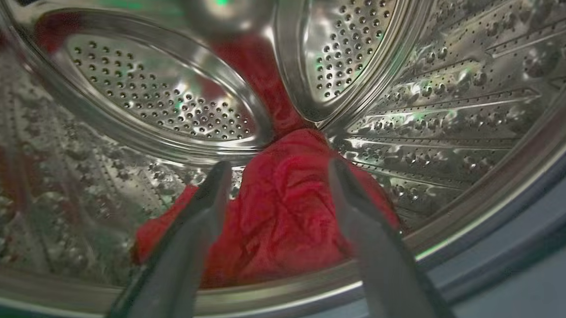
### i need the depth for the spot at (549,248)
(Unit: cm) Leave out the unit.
11.0

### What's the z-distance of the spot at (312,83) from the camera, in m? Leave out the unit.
0.385

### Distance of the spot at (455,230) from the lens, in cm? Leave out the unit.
14.8

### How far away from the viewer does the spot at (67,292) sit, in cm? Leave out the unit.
14.0

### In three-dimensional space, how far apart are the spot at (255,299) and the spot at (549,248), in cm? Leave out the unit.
16.9

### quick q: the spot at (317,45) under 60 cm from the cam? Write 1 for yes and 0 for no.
1

